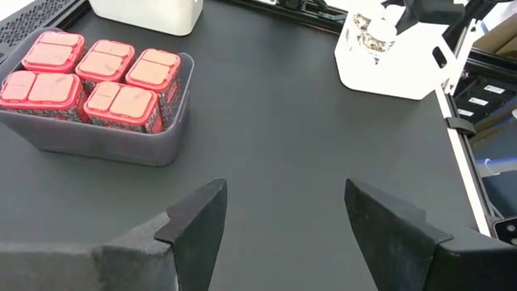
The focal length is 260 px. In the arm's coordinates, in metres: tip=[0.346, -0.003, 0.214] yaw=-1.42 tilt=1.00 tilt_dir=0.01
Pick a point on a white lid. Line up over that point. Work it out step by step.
White lid: pixel (381, 29)
Spot straight below the gripper: (229, 284)
Offset right in the image ≈ 0.212 m
Offset up in the image ≈ 0.362 m
Image right, in the arm's axes = (cos(yaw), sin(yaw)) = (cos(-1.42), sin(-1.42)) = (0.150, -0.989)
Image up, in the arm's axes = (-sin(yaw), cos(yaw)) = (0.989, 0.150)
Move = offset right · image right + offset up · image up = 0.212 · (0.150, -0.989) + 0.362 · (0.989, 0.150) = (0.390, -0.155) m
Goal = tip + move = (0.346, -0.003) + (0.390, -0.155) = (0.736, -0.158) m
Distance to move = √(0.390² + (-0.155)²) = 0.420 m
Already lined up (within 0.02 m)? 0.420 ≥ 0.02, so no
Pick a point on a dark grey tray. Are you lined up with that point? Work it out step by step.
Dark grey tray: pixel (56, 136)
Spot straight below the gripper: (229, 284)
Offset right in the image ≈ -0.205 m
Offset up in the image ≈ 0.131 m
Image right, in the arm's axes = (cos(yaw), sin(yaw)) = (cos(-1.42), sin(-1.42)) = (0.150, -0.989)
Image up, in the arm's axes = (-sin(yaw), cos(yaw)) = (0.989, 0.150)
Move = offset right · image right + offset up · image up = -0.205 · (0.150, -0.989) + 0.131 · (0.989, 0.150) = (0.099, 0.222) m
Goal = tip + move = (0.346, -0.003) + (0.099, 0.222) = (0.445, 0.219) m
Distance to move = √(0.099² + 0.222²) = 0.243 m
Lined up (within 0.02 m)? 0.243 ≥ 0.02, so no
